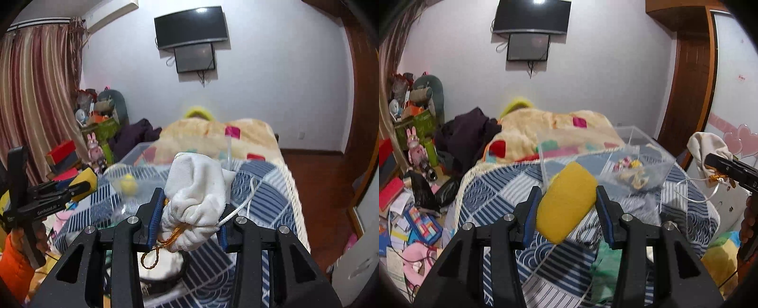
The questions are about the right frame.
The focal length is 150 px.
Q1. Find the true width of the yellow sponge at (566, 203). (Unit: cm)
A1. 3.5 cm.

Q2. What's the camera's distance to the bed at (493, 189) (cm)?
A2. 26.1 cm.

